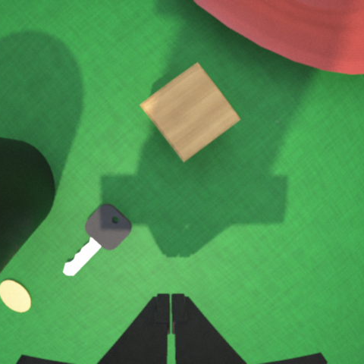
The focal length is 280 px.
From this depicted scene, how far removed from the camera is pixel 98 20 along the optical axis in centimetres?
12.9

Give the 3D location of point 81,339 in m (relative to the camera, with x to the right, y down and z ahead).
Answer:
(-0.068, 0.107, 0.162)

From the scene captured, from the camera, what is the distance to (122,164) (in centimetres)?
14.3

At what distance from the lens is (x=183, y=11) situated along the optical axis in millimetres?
131

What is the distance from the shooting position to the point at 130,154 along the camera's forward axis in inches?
5.62

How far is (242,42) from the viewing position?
0.14 meters

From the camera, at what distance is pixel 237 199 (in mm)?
149

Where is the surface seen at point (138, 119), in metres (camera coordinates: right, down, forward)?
(-0.022, -0.032, 0.140)

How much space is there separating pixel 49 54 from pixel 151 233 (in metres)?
0.11

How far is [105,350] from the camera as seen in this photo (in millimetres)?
164

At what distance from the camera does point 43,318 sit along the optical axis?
15.9cm

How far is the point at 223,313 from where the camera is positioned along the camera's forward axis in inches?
6.35

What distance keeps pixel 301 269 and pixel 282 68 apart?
11.9 centimetres

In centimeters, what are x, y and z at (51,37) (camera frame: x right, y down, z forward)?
(-7.2, -8.0, 13.0)

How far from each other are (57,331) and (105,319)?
0.04 metres

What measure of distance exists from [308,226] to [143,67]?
0.420 ft
